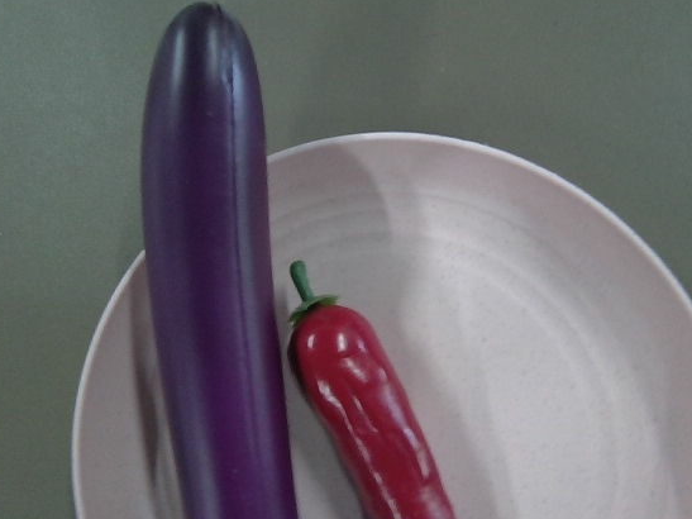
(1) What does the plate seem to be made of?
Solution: The plate seems to be made of plastic.
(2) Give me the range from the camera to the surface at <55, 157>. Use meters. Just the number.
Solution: 0.270
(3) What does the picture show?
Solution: A long purple eggplant and a red chili pepper with a green stem lie on a pale pinkish plate on a grey-green surface.
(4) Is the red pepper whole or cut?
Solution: The visible part of the red pepper looks uncut, with its stem still attached.
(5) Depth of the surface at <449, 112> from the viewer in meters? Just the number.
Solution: 0.240
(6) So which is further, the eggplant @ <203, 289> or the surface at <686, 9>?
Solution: surface at <686, 9>
